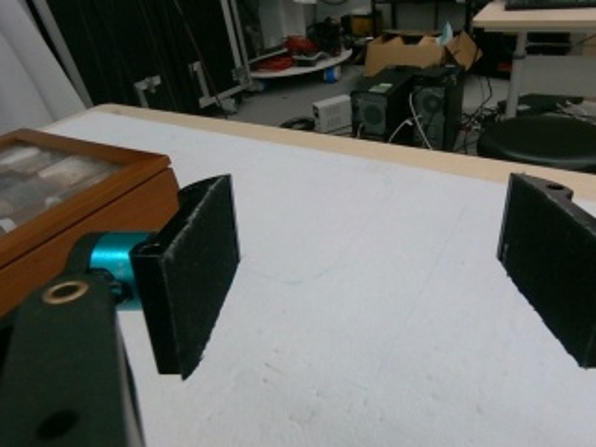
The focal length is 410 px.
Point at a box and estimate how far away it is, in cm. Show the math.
Location: (412, 49)
Edge pixels: (368, 54), (476, 48)
Size in the image = √((476 - 368)² + (54 - 48)²) = 108 px
Actual size ≈ 70.2 cm
Distance from the camera = focal length · actual size / size in the image = 410 · 70.2 / 108 = 266.5 cm
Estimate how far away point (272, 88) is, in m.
3.114
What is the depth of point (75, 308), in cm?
6.5
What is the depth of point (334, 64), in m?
3.180
